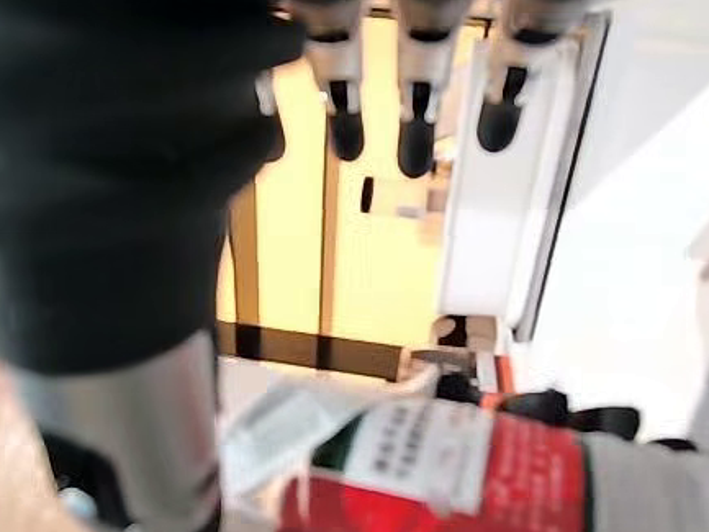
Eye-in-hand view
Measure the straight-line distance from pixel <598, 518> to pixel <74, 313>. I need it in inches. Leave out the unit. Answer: 4.0
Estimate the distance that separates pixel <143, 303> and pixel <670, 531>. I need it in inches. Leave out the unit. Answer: 4.2
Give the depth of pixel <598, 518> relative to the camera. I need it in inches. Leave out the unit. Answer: 4.0
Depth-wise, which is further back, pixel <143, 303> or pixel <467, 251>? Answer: pixel <467, 251>
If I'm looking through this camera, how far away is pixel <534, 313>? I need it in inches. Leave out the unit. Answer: 22.4
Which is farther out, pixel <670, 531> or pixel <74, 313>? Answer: pixel <670, 531>
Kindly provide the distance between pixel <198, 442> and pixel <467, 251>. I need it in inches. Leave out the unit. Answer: 20.8
